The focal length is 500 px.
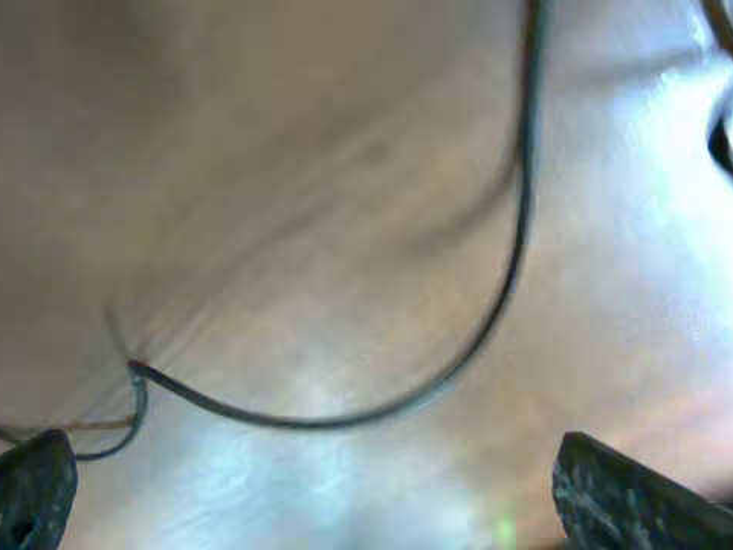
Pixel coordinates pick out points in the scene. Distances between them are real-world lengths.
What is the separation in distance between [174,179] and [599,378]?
0.840 feet

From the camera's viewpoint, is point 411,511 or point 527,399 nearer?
point 527,399

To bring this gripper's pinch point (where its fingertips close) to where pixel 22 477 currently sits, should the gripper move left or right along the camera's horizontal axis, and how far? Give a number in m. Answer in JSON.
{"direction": "left", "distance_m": 0.044}

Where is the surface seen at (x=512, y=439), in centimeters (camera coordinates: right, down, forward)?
(9.1, 10.4, 32.5)

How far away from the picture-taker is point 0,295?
0.289 meters

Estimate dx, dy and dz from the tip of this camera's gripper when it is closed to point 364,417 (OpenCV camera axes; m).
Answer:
(0.008, 0.058, 0.229)

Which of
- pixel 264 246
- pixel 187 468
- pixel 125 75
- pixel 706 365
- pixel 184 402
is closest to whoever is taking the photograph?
pixel 125 75

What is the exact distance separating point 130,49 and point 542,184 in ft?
0.639

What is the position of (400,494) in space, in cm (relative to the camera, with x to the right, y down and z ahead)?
(2.4, 15.9, 36.4)

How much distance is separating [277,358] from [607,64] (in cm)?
22.3

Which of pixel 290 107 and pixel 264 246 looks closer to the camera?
pixel 290 107

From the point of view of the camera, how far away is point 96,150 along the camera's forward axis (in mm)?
235

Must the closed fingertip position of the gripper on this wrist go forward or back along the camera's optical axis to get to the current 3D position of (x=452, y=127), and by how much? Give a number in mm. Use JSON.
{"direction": "forward", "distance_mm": 127}

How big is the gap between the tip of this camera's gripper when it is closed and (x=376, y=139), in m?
0.163

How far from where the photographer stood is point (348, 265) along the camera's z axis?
26.2 centimetres

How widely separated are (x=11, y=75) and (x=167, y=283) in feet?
0.418

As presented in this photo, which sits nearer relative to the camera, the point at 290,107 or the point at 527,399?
the point at 290,107

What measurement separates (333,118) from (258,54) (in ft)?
0.138

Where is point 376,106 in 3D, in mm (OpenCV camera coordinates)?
(4, -74, 218)

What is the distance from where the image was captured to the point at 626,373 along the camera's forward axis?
29.0cm

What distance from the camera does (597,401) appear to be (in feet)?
0.992

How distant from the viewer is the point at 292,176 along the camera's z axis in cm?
23.7

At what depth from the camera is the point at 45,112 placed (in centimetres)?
22.6

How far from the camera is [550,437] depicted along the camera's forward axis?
1.056 feet

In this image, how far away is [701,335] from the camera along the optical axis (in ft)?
0.895

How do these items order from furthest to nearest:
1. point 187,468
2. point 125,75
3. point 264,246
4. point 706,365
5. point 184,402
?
1. point 187,468
2. point 184,402
3. point 706,365
4. point 264,246
5. point 125,75

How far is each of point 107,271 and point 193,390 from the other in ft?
0.325
